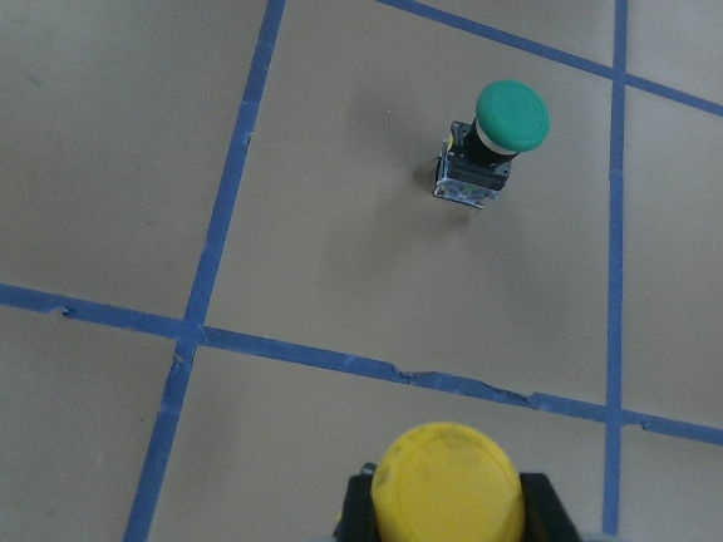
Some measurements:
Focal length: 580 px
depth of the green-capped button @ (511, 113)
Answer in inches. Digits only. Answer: 11.2
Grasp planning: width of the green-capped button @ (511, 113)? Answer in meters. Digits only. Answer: 0.038
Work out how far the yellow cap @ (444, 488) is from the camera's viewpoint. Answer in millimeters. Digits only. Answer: 140
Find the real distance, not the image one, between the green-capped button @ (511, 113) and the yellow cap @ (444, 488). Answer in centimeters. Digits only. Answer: 20.2
